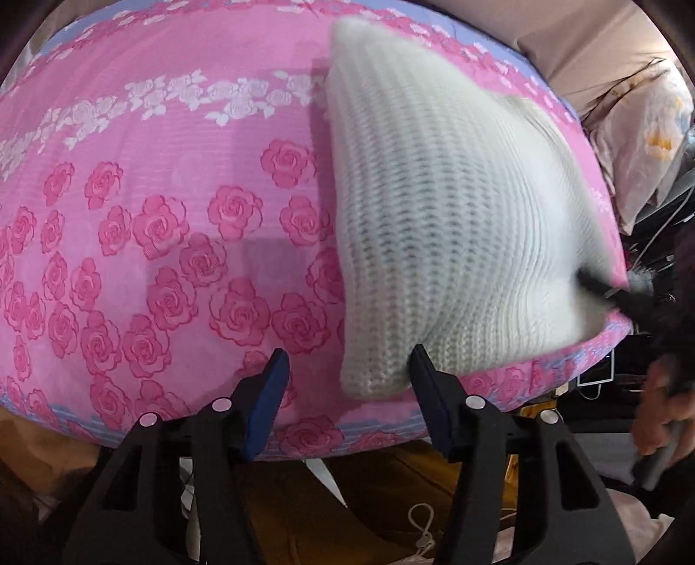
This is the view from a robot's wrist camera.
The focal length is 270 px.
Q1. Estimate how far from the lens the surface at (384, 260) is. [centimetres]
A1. 11

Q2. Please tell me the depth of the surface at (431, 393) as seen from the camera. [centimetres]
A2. 8

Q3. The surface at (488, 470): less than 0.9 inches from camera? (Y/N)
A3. N.

